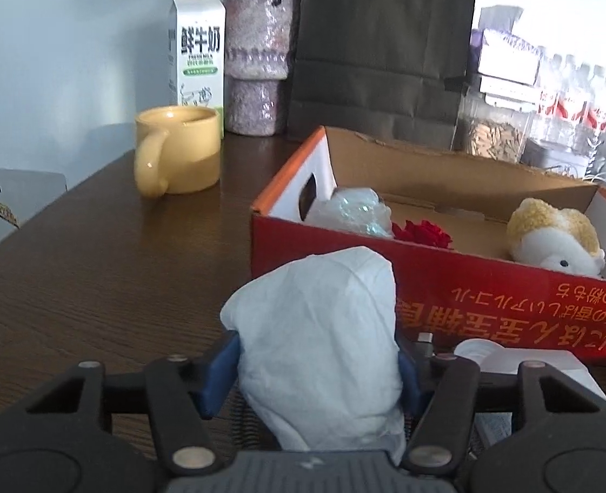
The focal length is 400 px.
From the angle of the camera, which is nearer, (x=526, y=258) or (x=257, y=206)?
(x=257, y=206)

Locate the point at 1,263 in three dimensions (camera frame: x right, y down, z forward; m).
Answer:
(-0.258, 0.016, 0.276)

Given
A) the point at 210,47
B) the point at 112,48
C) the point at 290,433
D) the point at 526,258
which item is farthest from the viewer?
the point at 112,48

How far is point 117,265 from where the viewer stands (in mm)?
294

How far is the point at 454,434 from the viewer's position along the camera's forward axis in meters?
0.065

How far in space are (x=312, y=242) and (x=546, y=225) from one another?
0.709ft

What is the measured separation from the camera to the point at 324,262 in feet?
0.448

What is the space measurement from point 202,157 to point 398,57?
1.091 ft

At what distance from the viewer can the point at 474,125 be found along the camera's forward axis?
1.817 feet

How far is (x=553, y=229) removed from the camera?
0.288 m

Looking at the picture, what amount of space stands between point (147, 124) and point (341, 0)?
345 mm

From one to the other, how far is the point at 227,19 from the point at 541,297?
553 mm

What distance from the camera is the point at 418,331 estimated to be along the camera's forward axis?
0.234 metres

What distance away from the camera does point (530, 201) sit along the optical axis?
1.056ft

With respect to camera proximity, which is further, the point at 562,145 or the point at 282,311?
the point at 562,145

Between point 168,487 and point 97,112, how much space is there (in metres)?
0.884

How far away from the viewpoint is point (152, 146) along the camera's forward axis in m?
0.349

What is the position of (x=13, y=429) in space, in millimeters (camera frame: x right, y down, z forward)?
(-55, 35, 56)

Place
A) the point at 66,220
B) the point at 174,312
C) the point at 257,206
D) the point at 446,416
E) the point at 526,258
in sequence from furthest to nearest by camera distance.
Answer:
the point at 66,220, the point at 526,258, the point at 174,312, the point at 257,206, the point at 446,416

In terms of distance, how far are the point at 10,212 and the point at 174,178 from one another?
2.840 ft

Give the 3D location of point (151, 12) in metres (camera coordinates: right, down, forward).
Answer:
(-0.294, -0.447, 0.642)

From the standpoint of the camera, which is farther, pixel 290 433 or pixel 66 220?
pixel 66 220

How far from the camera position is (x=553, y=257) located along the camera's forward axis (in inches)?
10.78
